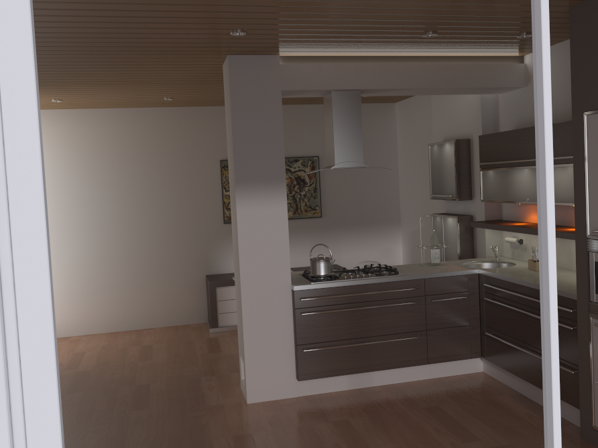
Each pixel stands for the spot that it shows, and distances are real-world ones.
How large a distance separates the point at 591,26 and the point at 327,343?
9.45 ft

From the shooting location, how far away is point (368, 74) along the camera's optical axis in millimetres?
4745

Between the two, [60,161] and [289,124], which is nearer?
[60,161]

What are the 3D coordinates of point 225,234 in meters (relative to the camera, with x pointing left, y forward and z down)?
(0.92, 7.51, 0.13)

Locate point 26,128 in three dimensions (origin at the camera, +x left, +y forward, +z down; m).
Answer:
(0.48, 1.06, -0.17)

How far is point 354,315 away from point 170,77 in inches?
104

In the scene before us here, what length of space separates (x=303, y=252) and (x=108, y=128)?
285 cm

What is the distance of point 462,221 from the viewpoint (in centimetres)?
580

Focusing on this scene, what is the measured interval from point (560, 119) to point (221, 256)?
172 inches

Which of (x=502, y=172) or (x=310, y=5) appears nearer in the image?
(x=310, y=5)

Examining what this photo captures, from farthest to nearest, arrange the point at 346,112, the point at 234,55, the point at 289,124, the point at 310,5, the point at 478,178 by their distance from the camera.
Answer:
the point at 289,124 > the point at 478,178 > the point at 346,112 > the point at 234,55 > the point at 310,5

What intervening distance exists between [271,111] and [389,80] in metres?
1.01

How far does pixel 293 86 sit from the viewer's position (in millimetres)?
4615

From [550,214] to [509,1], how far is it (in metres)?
2.54

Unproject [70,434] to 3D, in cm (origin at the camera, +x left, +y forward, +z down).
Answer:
(163, 429, 150)

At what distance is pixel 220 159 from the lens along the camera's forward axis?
24.4 feet

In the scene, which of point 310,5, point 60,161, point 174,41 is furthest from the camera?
point 60,161

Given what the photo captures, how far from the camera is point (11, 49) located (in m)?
1.04

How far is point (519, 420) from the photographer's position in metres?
4.10

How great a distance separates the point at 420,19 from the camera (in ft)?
12.2

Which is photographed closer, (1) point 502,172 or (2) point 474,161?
(1) point 502,172

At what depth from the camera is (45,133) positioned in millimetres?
6972

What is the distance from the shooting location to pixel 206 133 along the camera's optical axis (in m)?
7.38
